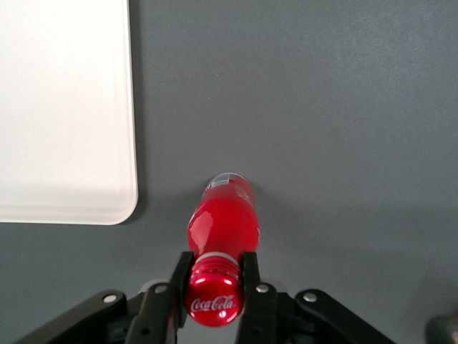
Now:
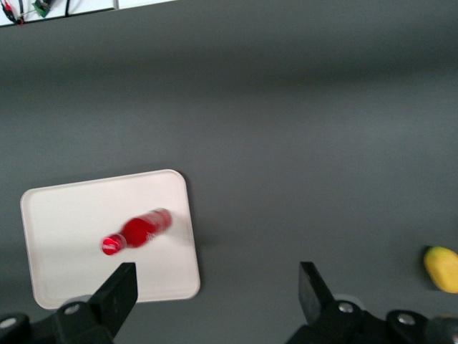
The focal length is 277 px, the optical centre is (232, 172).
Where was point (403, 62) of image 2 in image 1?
out of view
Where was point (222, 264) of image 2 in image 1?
[156, 164]
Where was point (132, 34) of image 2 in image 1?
out of view
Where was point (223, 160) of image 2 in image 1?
out of view
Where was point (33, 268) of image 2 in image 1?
out of view
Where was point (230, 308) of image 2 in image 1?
[161, 243]
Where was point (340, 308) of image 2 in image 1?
on the gripper
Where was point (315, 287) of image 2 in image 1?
on the gripper
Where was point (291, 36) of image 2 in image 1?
out of view
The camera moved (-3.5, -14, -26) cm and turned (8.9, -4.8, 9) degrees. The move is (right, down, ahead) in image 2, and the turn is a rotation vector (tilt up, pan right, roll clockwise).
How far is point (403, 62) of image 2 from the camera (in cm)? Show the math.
Same point in image 1: out of view, so can't triangulate
Estimated depth ≈ 51.8 cm
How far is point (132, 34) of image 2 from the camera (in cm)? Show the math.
Same point in image 1: out of view, so can't triangulate
Estimated depth ≈ 56.7 cm
